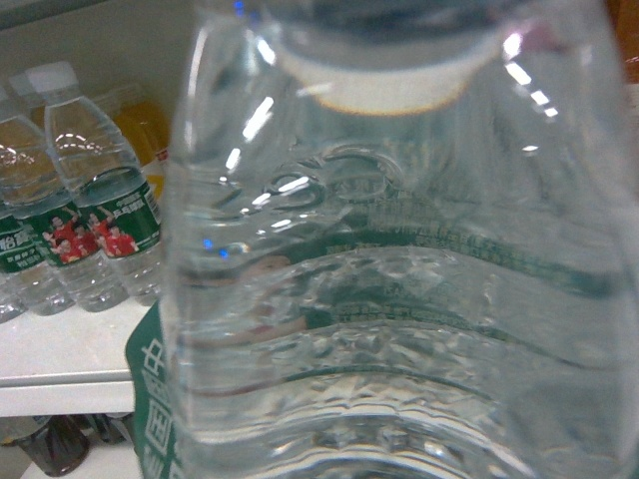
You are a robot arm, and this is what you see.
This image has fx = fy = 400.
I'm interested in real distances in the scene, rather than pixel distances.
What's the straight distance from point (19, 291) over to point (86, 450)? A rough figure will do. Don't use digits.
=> three hundred fifty-two millimetres
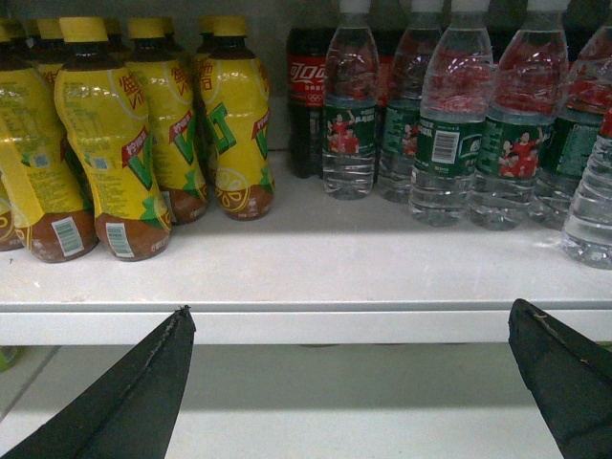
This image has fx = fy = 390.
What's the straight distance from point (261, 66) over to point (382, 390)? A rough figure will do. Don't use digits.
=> four hundred forty millimetres
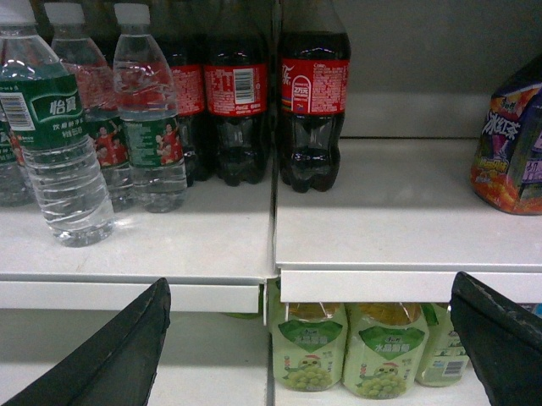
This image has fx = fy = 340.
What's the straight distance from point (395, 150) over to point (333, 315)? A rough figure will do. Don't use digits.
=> three hundred four millimetres
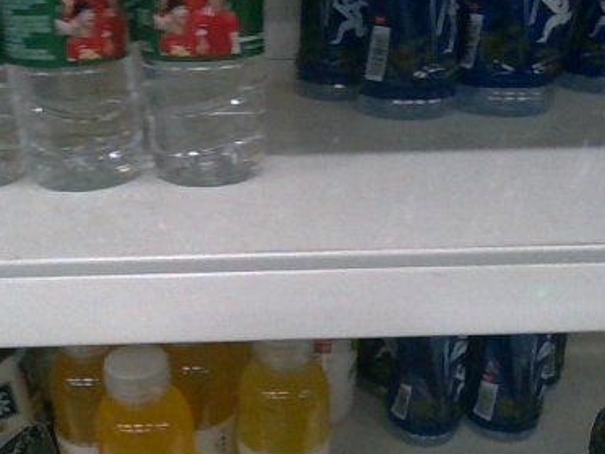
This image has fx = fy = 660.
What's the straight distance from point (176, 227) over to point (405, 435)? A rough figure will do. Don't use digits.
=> three hundred eighty-two millimetres
